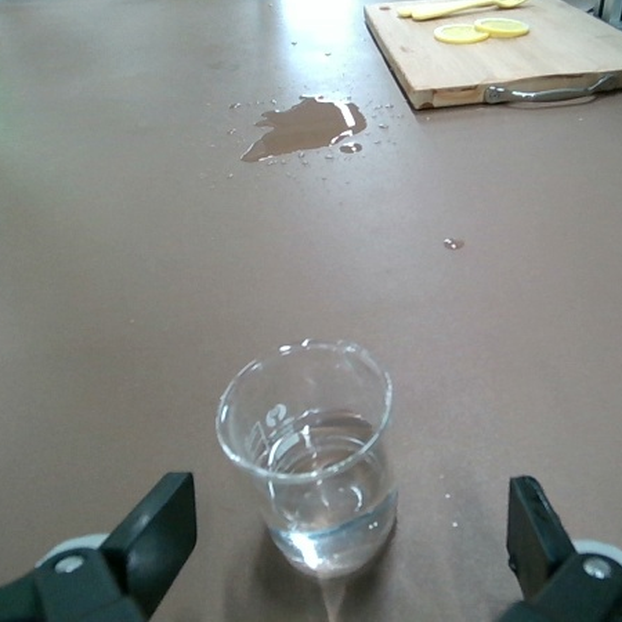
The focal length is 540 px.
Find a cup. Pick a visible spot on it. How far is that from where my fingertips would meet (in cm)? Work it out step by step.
Where the fingertips would meet: at (356, 487), depth: about 16.4 cm
Cup: at (311, 458), depth: about 20.0 cm
Forward = object depth - fingertip depth = 20.0 - 16.4 = 3.6 cm
Right of the fingertips: about -1.9 cm
Down from the fingertips: about 0.2 cm
Total distance = sqrt(forward^2 + right^2 + down^2) = sqrt(3.6^2 + (-1.9)^2 + 0.2^2) = 4.1 cm
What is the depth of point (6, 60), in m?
0.651
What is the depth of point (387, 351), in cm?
24.1
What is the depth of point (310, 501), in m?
0.186
